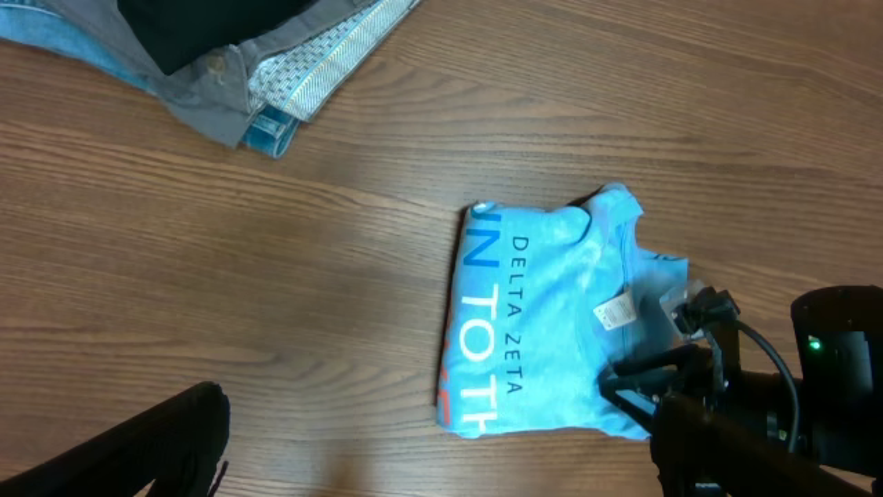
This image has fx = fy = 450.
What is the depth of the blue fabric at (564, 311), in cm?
42.6
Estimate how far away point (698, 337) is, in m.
0.351
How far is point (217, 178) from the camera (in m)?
0.397
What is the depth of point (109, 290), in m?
0.388
